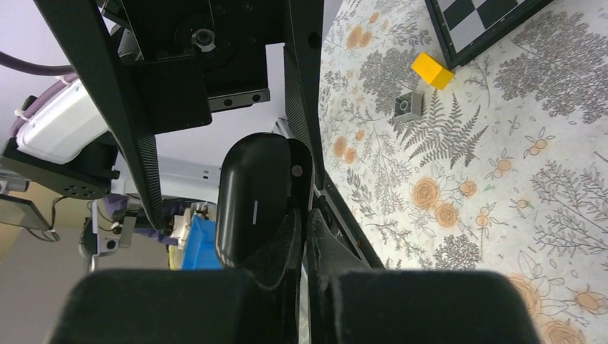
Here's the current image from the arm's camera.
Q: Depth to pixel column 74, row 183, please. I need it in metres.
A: 0.399 m
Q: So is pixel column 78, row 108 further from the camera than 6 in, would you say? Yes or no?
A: yes
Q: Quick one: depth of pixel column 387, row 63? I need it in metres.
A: 0.500 m
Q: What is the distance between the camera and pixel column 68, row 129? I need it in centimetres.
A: 33.4 cm
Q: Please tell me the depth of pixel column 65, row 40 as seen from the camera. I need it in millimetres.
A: 136 mm
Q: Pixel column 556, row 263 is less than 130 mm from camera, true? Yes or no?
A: no
